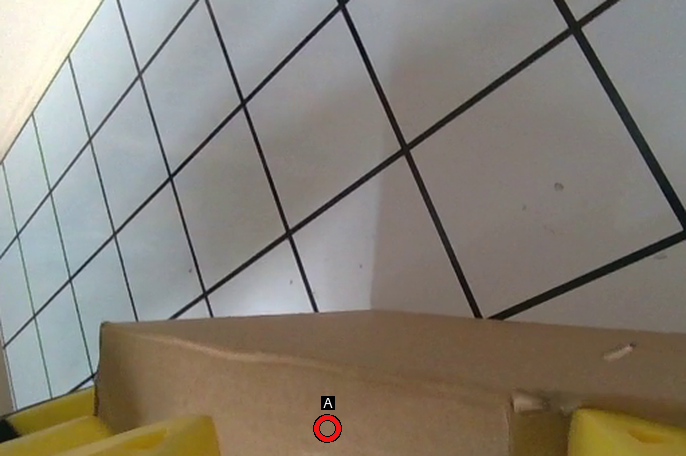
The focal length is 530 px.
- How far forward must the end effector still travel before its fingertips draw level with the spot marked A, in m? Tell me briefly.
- Roughly 0.015 meters ahead of the tips.
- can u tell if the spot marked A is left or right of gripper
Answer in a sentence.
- I'm going with left.
